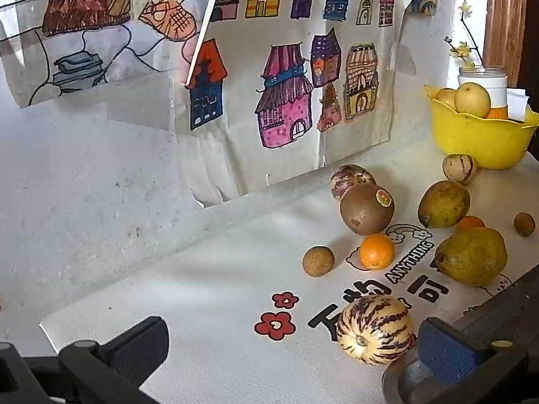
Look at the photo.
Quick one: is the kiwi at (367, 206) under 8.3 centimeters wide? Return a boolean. True
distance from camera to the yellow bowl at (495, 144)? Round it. Around 53 centimeters.
